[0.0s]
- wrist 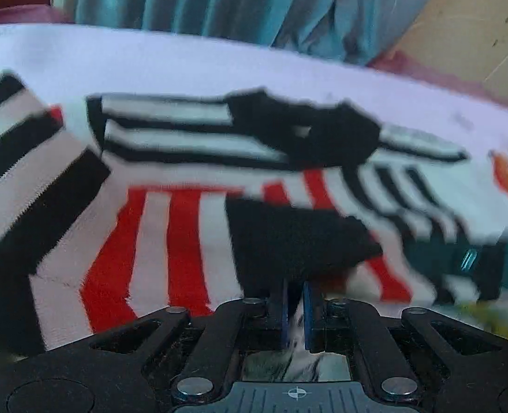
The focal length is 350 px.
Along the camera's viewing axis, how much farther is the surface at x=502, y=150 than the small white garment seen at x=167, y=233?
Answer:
8.9 inches
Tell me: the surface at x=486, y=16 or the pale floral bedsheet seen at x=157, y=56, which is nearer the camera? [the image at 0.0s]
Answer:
the pale floral bedsheet seen at x=157, y=56
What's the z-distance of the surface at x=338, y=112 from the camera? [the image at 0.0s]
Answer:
13.2 inches
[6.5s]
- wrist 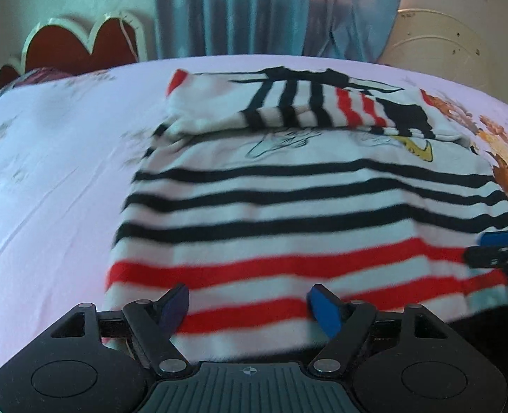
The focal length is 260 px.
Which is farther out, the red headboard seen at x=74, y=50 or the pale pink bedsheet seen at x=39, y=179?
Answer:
the red headboard
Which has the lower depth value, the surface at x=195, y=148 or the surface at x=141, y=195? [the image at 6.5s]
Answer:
the surface at x=141, y=195
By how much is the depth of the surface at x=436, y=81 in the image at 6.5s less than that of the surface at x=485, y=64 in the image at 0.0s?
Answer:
40.1 inches
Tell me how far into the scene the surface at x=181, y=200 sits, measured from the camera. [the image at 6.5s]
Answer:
7.3 inches
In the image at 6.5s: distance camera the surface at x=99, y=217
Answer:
7.0 inches
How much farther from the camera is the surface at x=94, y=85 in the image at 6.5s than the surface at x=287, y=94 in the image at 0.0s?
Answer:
3.1 inches
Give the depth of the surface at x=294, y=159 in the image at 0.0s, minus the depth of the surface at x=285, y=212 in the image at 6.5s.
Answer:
3.3 inches
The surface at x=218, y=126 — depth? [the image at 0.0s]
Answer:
10.7 inches
